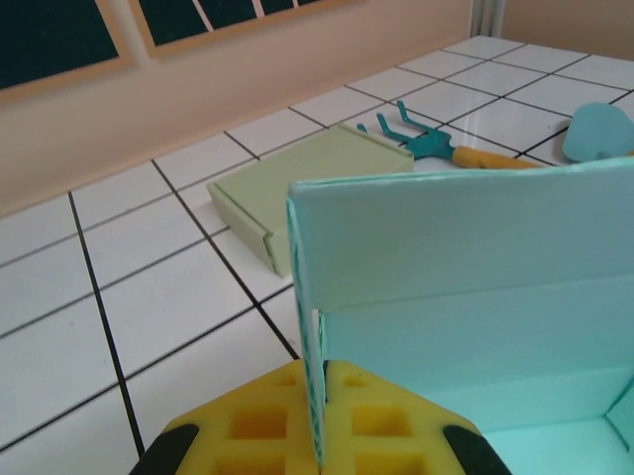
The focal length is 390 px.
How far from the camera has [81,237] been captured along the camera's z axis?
38.0cm

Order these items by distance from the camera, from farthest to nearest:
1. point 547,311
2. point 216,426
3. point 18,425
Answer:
point 18,425, point 547,311, point 216,426

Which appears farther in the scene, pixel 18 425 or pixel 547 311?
pixel 18 425

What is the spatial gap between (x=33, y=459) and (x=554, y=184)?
0.284 meters

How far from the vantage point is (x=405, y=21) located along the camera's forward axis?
638 mm

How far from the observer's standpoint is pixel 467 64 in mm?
587

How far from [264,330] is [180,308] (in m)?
0.071

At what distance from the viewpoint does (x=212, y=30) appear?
488mm

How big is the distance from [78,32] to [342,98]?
324mm

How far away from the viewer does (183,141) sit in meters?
0.521

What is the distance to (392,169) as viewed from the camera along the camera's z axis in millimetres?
326

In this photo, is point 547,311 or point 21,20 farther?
point 21,20

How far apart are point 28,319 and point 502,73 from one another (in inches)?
24.29

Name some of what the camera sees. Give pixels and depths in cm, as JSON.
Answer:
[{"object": "paper box", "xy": [466, 238], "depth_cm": 8.6}]

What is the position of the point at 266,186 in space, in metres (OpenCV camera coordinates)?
(-0.040, -0.044, 0.327)

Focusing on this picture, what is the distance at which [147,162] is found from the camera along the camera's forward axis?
0.482 metres

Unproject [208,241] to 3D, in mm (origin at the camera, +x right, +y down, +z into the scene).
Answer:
(-95, 2, 347)

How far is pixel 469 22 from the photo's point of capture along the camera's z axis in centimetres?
71.4
